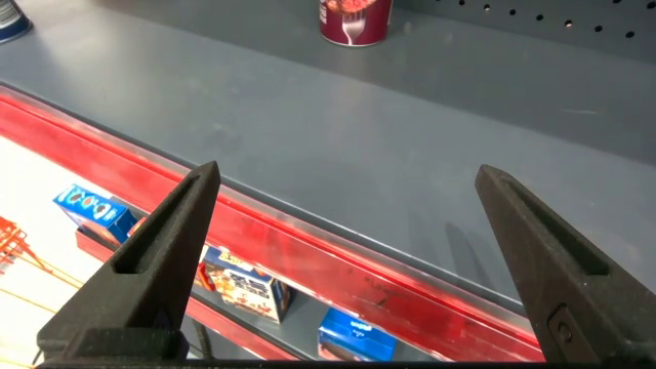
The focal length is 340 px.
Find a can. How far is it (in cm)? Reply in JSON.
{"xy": [354, 19], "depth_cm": 29.5}
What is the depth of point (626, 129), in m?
0.228
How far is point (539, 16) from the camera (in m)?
0.335
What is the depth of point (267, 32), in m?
0.311
